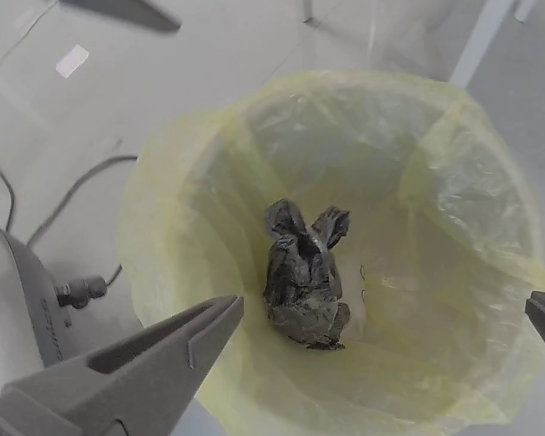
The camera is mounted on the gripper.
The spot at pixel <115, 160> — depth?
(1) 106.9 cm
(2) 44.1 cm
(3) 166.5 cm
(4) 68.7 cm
(2)
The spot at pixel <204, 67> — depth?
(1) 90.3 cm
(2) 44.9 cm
(2)
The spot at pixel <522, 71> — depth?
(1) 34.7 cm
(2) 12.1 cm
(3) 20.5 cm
(1)
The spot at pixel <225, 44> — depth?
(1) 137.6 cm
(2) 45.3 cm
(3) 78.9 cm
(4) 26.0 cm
(2)
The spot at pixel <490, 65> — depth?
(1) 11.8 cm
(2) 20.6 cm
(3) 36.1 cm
(3)
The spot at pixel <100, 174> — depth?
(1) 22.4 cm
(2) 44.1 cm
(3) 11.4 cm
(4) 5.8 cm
(2)
